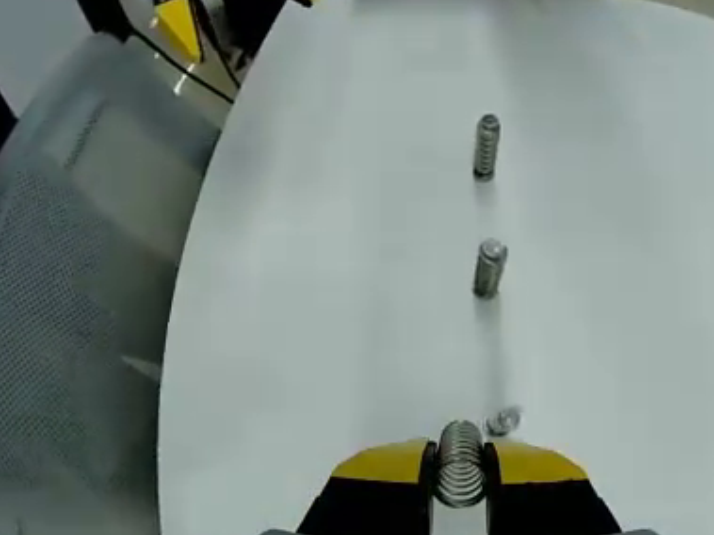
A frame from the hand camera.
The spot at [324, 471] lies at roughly 0.217 m from the camera.
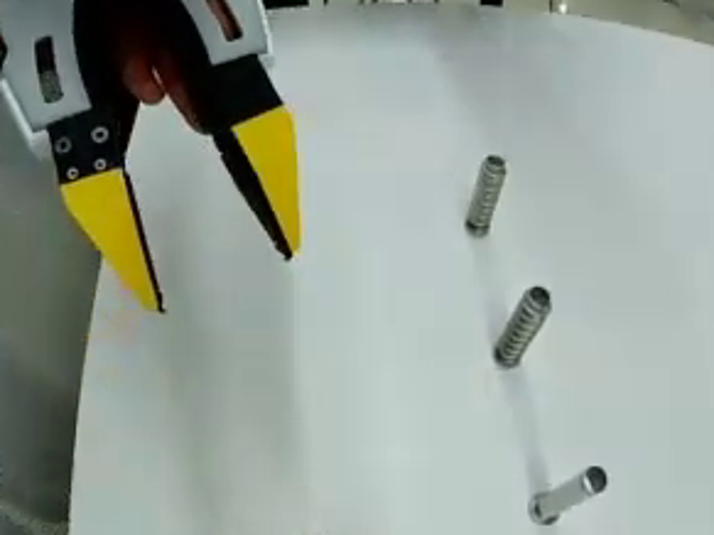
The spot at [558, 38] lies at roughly 0.527 m from the camera.
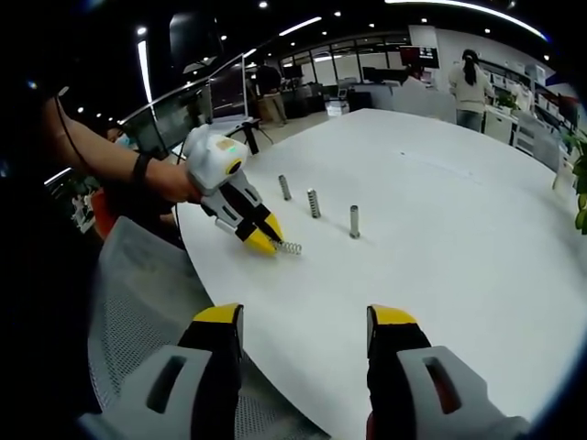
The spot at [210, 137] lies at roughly 0.202 m from the camera.
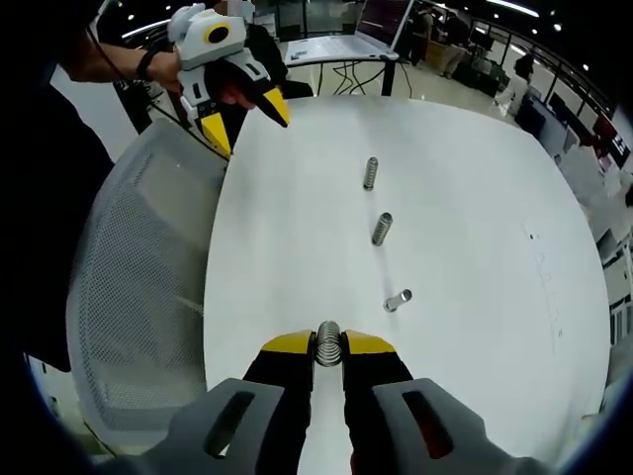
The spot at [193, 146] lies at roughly 0.280 m from the camera.
